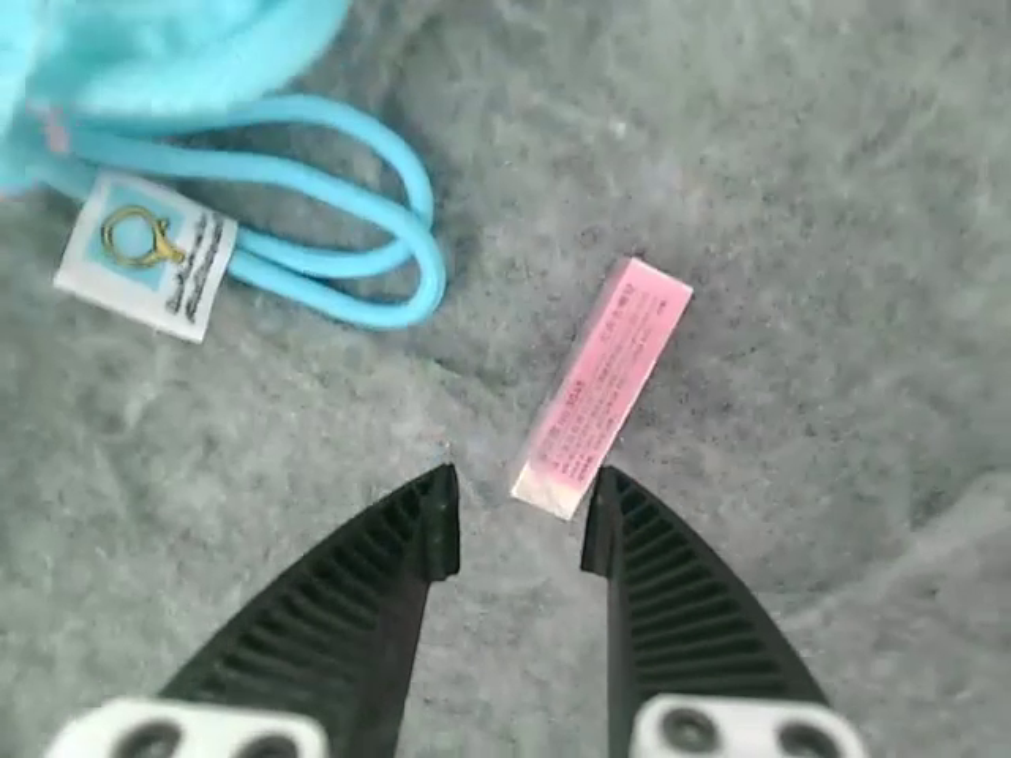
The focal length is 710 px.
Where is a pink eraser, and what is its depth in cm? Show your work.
Location: (605, 386)
Opposite edges: (538, 506), (657, 271)
Size in the image = √((657 − 538)² + (506 − 271)²) = 263 px
Actual size ≈ 5.9 cm
Distance = focal length × actual size ÷ size in the image = 710 × 5.9 ÷ 263 = 15.9 cm
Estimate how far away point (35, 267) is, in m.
0.165
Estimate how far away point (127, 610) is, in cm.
18.3
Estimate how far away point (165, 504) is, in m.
0.177
